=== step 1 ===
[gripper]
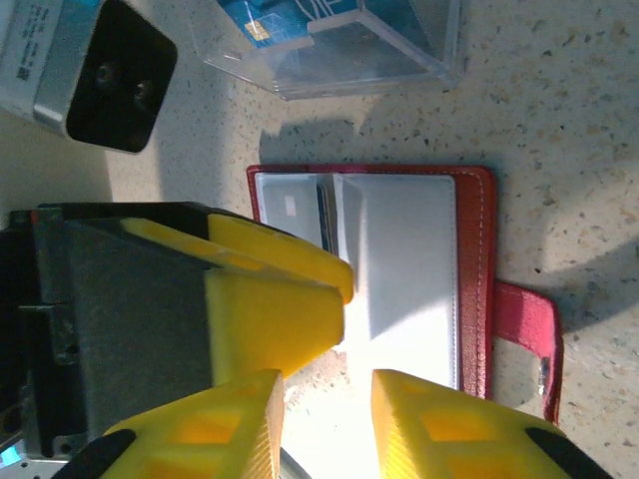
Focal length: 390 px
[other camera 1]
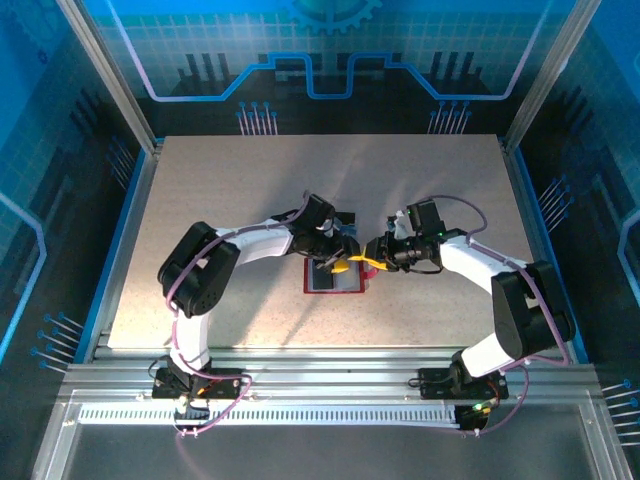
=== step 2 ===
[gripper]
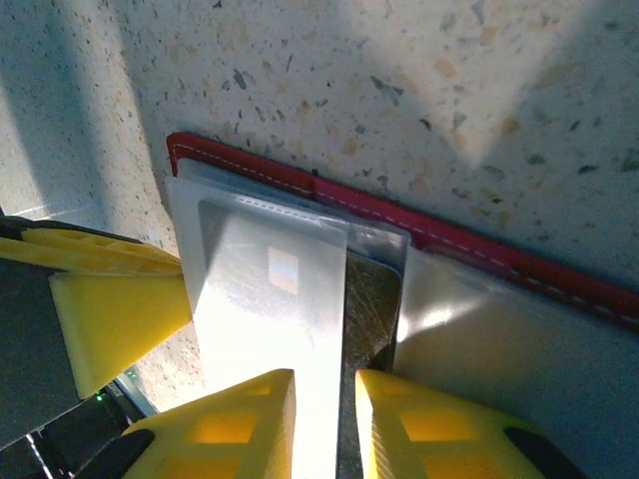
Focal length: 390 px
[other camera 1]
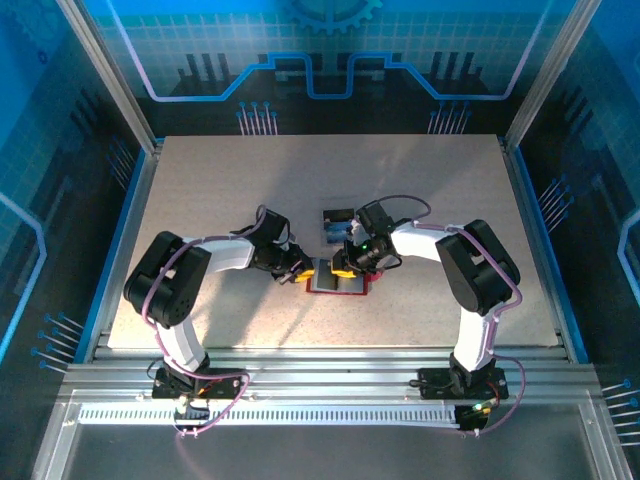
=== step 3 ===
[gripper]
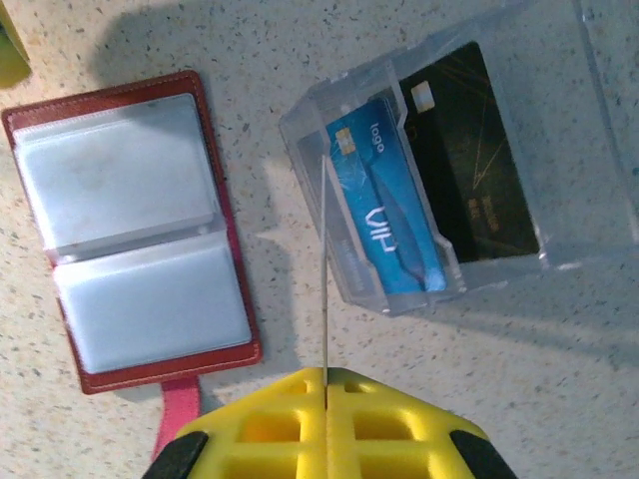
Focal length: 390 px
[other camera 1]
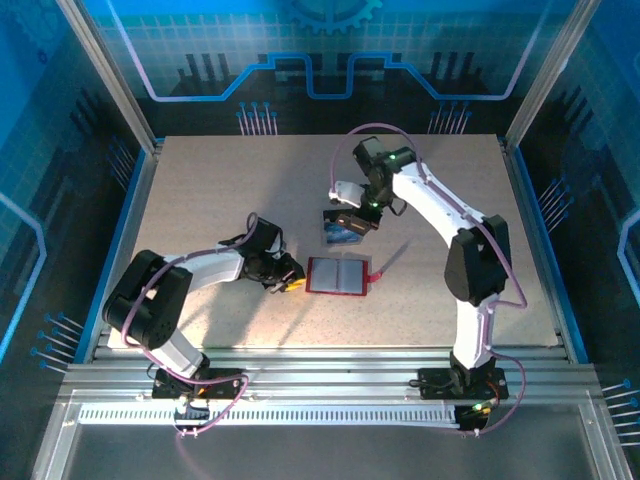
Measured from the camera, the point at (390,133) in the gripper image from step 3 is 16.0 cm away.
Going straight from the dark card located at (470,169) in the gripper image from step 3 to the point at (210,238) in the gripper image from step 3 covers 13.0 cm.
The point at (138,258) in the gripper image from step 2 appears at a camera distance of 13.2 cm.
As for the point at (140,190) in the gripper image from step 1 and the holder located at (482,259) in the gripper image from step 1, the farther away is the point at (140,190) in the gripper image from step 1.
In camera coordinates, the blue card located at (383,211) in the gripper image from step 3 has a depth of 17.5 cm.
